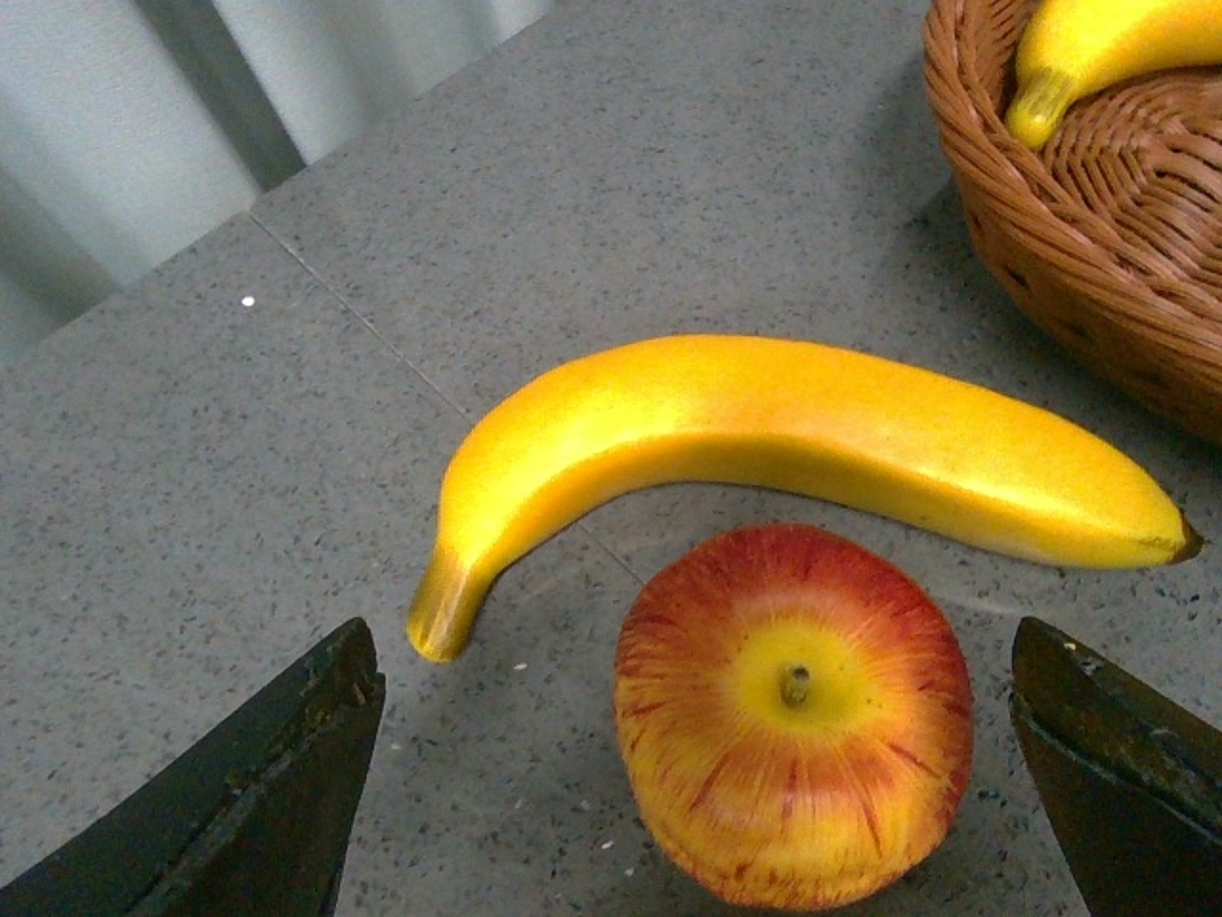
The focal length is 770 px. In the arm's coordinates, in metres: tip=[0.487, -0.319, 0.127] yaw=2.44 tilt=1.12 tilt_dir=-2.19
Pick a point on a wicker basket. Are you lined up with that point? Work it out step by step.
Wicker basket: at (1096, 228)
Spot straight below the gripper: (691, 708)
Error right in the picture ~ 0.101 m
Error up in the picture ~ 0.107 m
Picture right, in the arm's axes = (cos(yaw), sin(yaw)) = (cos(2.44), sin(2.44)) = (-0.764, 0.645)
Picture up, in the arm's axes = (-sin(yaw), cos(yaw)) = (-0.645, -0.764)
Move = error right * picture right + error up * picture up = 0.101 * (-0.764, 0.645) + 0.107 * (-0.645, -0.764) = (-0.146, -0.017) m
Target = tip + move = (0.487, -0.319) + (-0.146, -0.017) = (0.341, -0.336) m
Length of the move = sqrt((-0.146)**2 + (-0.017)**2) = 0.147 m
Lined up (within 0.02 m)? 0.147 >= 0.02, so no
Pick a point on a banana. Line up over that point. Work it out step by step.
Banana: at (850, 428)
Spot straight below the gripper: (691, 708)
Error right in the picture ~ 0.043 m
Error up in the picture ~ 0.077 m
Picture right, in the arm's axes = (cos(yaw), sin(yaw)) = (cos(2.44), sin(2.44)) = (-0.764, 0.645)
Picture up, in the arm's axes = (-sin(yaw), cos(yaw)) = (-0.645, -0.764)
Move = error right * picture right + error up * picture up = 0.043 * (-0.764, 0.645) + 0.077 * (-0.645, -0.764) = (-0.083, -0.031) m
Target = tip + move = (0.487, -0.319) + (-0.083, -0.031) = (0.404, -0.350) m
Length of the move = sqrt((-0.083)**2 + (-0.031)**2) = 0.089 m
Already lined up (within 0.02 m)? 0.089 >= 0.02, so no
